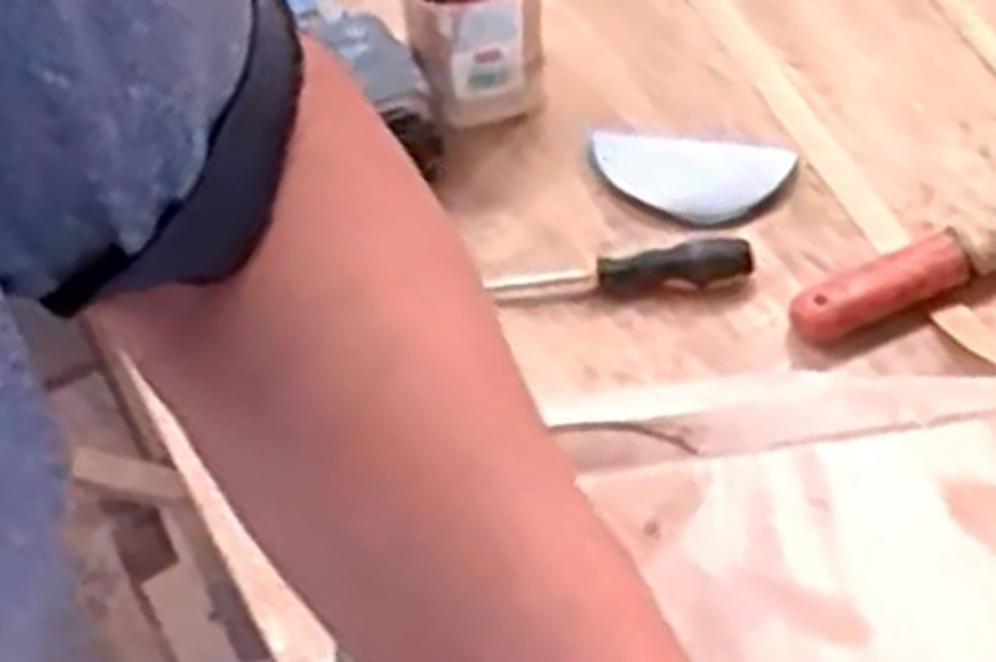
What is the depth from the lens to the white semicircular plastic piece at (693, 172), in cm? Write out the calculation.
Edges: (588, 154), (796, 172)
True span across the view ≈ 11.6 cm
Span in the image = √((796 - 588)² + (172 - 154)²) = 209 px
Focal length ≈ 1580 px
Distance from the camera = focal length · true span / span in the image = 1580 · 11.6 / 209 = 87.7 cm
